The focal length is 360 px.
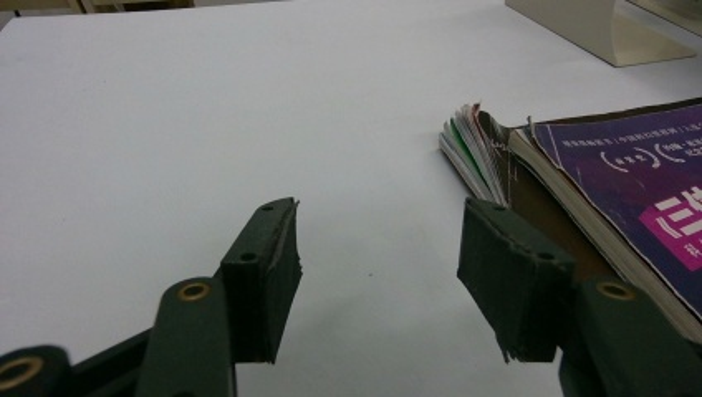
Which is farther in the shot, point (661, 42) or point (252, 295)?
point (661, 42)

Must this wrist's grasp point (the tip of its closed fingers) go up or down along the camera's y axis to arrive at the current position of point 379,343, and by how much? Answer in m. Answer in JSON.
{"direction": "down", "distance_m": 0.040}

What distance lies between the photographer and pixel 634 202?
144 millimetres

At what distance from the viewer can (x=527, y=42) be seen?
286mm

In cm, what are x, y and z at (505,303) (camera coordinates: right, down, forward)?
(3.3, 2.3, 7.7)

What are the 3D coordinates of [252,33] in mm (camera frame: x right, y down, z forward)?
(-77, -129, 280)

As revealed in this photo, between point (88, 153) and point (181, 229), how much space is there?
76 mm

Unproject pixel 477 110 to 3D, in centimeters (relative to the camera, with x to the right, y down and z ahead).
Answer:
(5.8, -4.1, 16.6)

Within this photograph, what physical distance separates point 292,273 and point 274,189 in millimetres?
80

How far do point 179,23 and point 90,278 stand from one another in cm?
23.9

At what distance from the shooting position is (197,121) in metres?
0.199

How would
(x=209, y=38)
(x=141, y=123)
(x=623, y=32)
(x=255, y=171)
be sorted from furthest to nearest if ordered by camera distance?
(x=623, y=32) > (x=209, y=38) > (x=141, y=123) > (x=255, y=171)

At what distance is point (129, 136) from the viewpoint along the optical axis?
0.187 metres

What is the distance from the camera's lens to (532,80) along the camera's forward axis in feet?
0.796

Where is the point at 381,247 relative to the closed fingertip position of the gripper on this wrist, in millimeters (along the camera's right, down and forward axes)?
(3, 12, 32)

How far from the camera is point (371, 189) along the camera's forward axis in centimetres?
16.7

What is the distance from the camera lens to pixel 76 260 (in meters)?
0.135

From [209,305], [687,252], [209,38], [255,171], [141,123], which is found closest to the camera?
[209,305]

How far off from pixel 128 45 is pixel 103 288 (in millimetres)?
209

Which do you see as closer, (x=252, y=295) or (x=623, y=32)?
(x=252, y=295)

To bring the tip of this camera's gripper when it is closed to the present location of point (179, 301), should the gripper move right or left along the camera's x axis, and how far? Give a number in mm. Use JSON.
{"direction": "left", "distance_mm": 39}

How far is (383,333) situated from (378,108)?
136 millimetres

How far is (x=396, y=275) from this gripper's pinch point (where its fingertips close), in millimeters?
32

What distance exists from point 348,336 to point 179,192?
0.327ft

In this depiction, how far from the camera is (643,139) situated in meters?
0.177

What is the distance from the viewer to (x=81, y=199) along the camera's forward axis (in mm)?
156

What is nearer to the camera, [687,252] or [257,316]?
[257,316]
